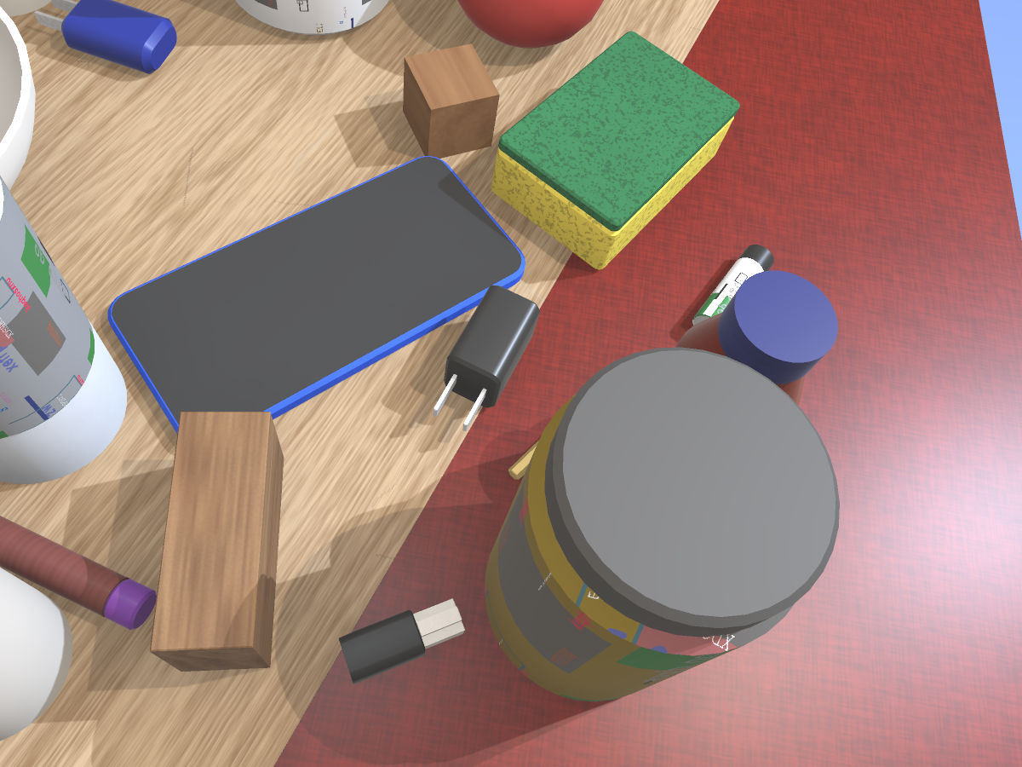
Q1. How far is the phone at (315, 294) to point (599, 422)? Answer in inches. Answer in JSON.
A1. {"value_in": 7.1}

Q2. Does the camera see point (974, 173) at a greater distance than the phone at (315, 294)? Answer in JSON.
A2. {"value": true}

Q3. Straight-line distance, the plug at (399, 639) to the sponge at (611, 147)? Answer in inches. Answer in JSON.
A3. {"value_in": 8.7}

